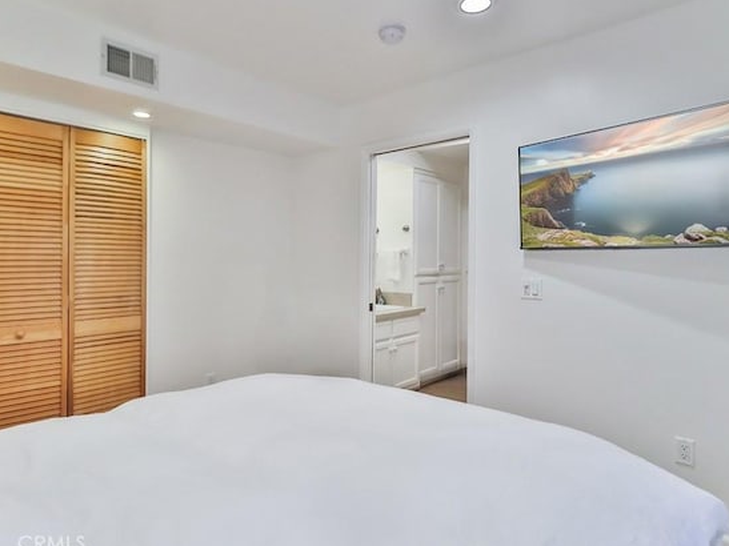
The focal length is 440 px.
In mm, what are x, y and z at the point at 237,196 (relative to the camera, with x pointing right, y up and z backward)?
(-984, 594, -3366)

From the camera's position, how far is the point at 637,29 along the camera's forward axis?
2.16m

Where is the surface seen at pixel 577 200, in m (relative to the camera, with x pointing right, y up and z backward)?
(1.06, 0.37, -2.28)

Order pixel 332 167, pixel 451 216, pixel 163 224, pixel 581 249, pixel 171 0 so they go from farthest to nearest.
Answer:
pixel 451 216
pixel 332 167
pixel 163 224
pixel 581 249
pixel 171 0

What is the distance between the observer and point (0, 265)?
2169 mm

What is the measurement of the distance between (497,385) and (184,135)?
262 cm

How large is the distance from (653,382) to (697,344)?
0.25m

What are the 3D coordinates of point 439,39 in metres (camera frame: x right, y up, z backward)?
(0.39, 1.22, -2.33)

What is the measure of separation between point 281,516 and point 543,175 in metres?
2.11

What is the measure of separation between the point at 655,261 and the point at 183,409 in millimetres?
2133

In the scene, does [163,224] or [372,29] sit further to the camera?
[163,224]

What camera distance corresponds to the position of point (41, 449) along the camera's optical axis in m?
1.20

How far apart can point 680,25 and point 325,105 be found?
209 cm

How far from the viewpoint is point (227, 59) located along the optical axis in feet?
8.31

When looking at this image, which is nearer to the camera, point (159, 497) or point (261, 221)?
point (159, 497)

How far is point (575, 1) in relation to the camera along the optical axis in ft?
6.63

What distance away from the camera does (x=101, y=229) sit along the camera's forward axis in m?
2.55

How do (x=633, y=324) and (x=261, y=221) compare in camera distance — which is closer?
(x=633, y=324)

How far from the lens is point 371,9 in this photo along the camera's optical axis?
2.05m

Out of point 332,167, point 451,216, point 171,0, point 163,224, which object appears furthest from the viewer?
point 451,216

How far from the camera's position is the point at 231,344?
331cm

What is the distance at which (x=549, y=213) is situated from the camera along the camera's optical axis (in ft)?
7.80

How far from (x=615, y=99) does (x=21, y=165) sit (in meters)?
3.04
